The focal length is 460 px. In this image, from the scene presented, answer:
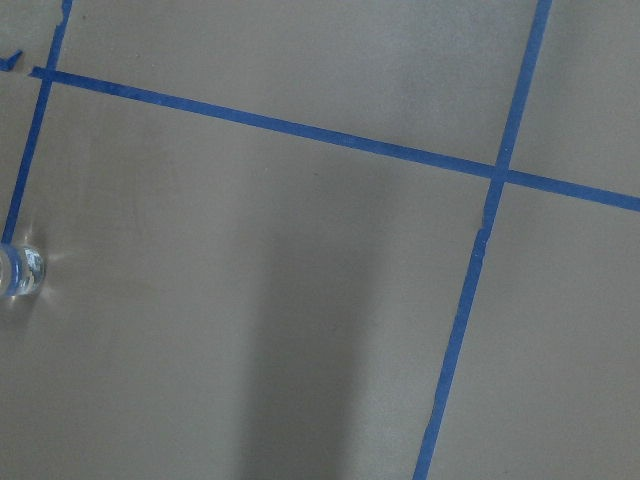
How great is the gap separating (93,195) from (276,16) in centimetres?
22.3

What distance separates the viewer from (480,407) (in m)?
0.360

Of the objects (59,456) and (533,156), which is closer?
(533,156)

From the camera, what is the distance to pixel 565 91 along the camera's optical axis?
0.355 metres

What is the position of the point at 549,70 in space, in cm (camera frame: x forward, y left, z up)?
(35.7, -17.7, 13.0)

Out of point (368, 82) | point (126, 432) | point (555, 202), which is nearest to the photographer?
point (555, 202)

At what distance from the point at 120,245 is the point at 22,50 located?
0.206 m

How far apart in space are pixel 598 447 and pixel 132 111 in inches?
18.35

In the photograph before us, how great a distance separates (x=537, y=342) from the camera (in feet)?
1.163

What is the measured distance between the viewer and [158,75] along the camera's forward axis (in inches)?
15.90

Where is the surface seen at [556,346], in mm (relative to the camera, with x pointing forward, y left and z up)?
(353, -180, -83)

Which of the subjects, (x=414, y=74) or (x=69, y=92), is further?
(x=69, y=92)

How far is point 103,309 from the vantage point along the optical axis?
0.407 m

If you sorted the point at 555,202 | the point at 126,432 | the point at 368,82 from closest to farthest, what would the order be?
the point at 555,202 < the point at 368,82 < the point at 126,432

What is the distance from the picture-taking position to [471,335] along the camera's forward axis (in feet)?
1.187

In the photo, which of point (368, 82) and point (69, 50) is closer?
point (368, 82)

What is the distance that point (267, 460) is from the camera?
0.383m

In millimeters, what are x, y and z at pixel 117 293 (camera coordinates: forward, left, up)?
(405, 178, -48)

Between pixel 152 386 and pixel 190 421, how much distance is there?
4.5 centimetres

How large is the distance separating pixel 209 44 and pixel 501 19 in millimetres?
240

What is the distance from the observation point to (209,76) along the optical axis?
397 millimetres

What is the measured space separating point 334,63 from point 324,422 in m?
0.295

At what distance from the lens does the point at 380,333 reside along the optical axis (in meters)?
0.372
